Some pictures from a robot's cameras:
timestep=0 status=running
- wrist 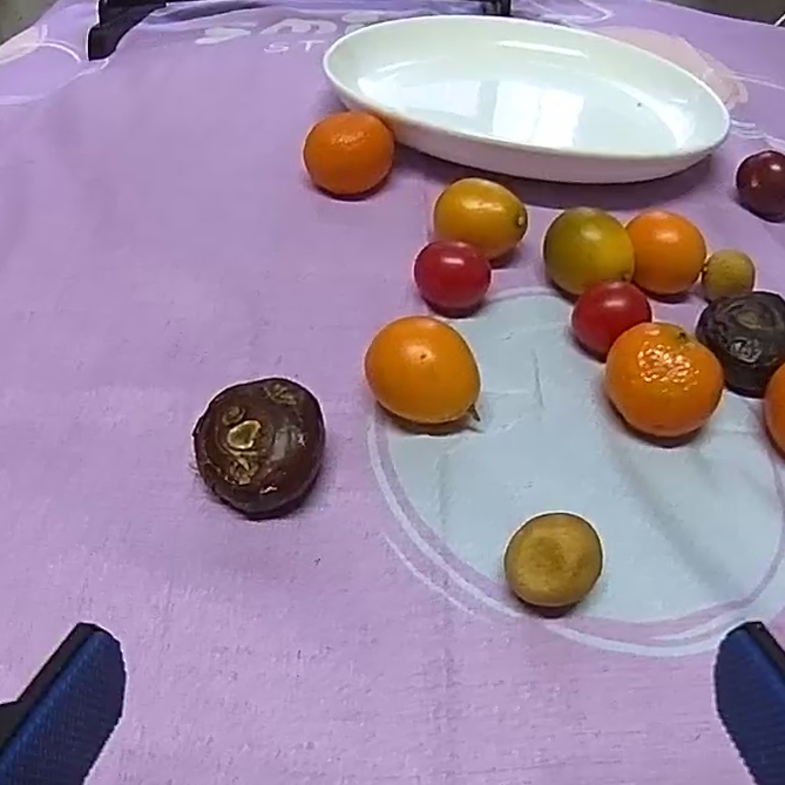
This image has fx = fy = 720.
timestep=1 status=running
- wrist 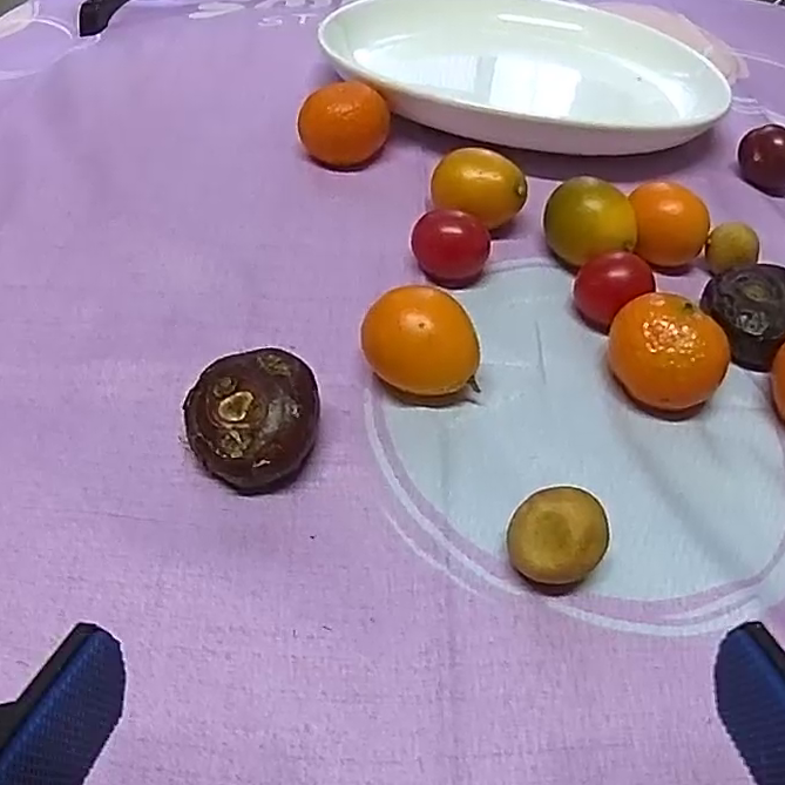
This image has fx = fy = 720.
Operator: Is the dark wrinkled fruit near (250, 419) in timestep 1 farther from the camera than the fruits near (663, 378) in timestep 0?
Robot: No.
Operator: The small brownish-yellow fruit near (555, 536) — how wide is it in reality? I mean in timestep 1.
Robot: 2.8cm.
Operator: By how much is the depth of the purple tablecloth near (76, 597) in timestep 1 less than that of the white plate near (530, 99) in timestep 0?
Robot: 25.7cm.
